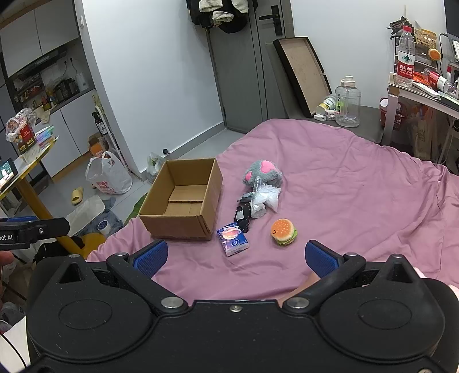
- Can you tell me whether the burger plush near [284, 232] or the cardboard box near [180, 203] is smaller in real life?
- the burger plush
- In relation to the cardboard box near [180, 203], is the burger plush near [284, 232] right or left in the image?
- right
